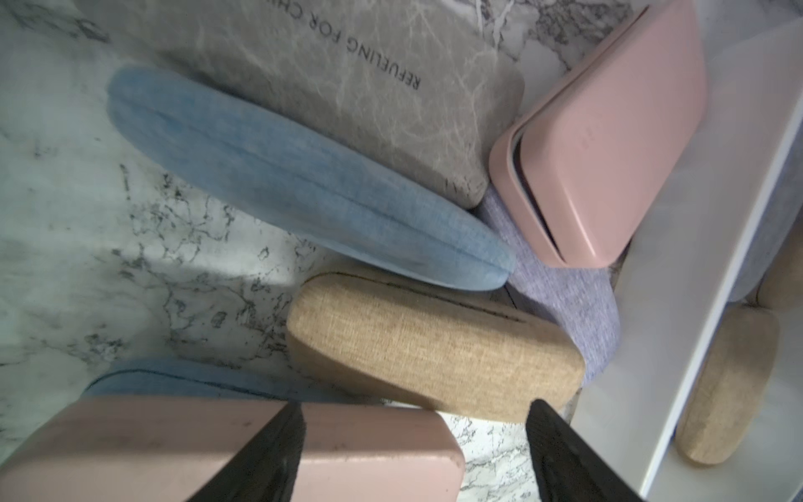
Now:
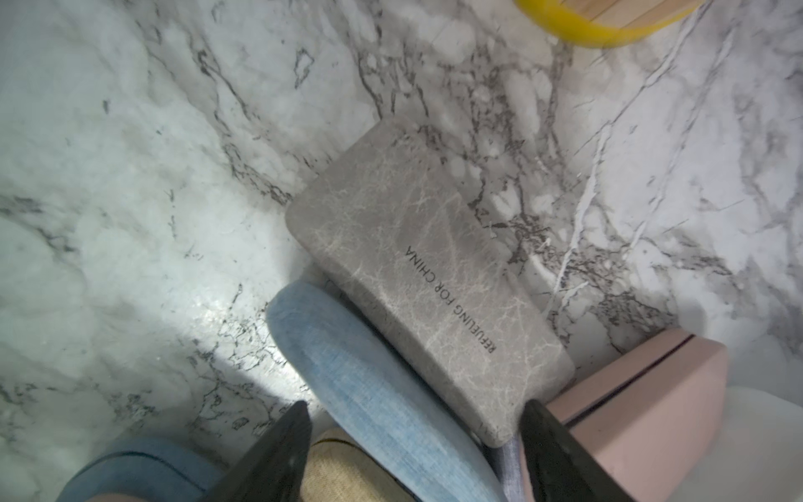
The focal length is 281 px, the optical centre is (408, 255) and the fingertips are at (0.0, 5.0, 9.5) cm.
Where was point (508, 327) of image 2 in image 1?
[422, 47]
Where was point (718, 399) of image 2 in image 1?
[700, 66]
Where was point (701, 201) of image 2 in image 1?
out of view
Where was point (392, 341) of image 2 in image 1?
[296, 116]
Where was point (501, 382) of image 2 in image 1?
[446, 122]
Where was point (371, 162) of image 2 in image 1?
out of view
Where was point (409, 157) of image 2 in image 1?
out of view
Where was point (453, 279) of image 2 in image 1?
[326, 2]
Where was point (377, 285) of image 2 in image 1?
[237, 47]
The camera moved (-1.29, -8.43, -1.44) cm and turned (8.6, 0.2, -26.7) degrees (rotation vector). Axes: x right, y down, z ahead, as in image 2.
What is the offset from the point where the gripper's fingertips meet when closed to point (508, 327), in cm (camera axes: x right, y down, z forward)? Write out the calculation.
Same point in image 1: (422, 47)
Lens distortion: small
Without the rotation = (422, 47) rotated by (-8.6, -0.2, 26.7) degrees = (495, 130)
Shift in y = 130 − 327 = -197 px
Pixels from centre = 130 − 255 = -125 px
Depth = (focal length × move down − pixels from centre × move ahead) ÷ shift = (281 × (-8.43) − (-125) × (-1.44)) ÷ (-197) = (-2368.83 − 180) ÷ (-197) = -2548.83 ÷ (-197) = 12.9 cm
Right of the camera ≈ 4.6 cm
Down from the camera ≈ 3.1 cm
From the fingertips = (right, down, depth) − fingertips = (4.6, 3.1, 12.9) − (0.0, 5.0, 9.5) = (4.6, -1.9, 3.4) cm
Between the fingers? no
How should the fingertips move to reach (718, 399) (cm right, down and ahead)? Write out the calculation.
Same point in image 1: (700, 66)
Lens distortion: small, but non-square pixels can throw off triangulation
Depth ≈ 18.2 cm
Right of the camera ≈ 20.2 cm
Down from the camera ≈ 8.8 cm
From the fingertips = (right, down, depth) − fingertips = (20.2, 8.8, 18.2) − (0.0, 5.0, 9.5) = (20.2, 3.8, 8.7) cm
Between the fingers? no
